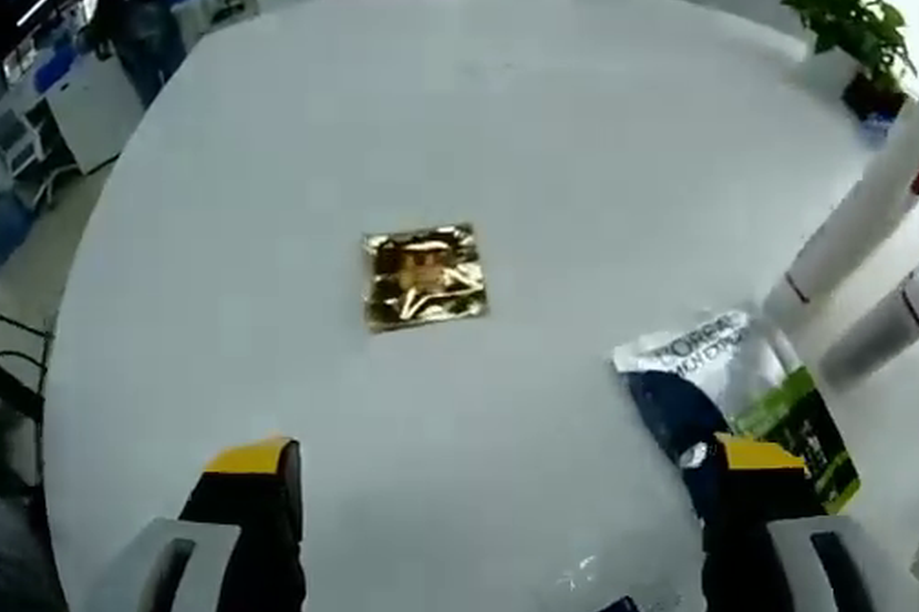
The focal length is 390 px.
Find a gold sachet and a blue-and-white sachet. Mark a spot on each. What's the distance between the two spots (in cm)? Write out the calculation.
Gold sachet: pixel (423, 275), depth ≈ 20.4 cm
Blue-and-white sachet: pixel (699, 359), depth ≈ 17.8 cm
Gap across the image ≈ 15.1 cm
Depth gap = 20.4 − 17.8 = 2.6 cm
Total distance = √(gap across the image² + depth gap²) = √(15.1² + 2.6²) = 15.3 cm
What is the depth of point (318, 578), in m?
0.112
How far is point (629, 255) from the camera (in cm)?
22.0
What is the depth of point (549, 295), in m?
0.200
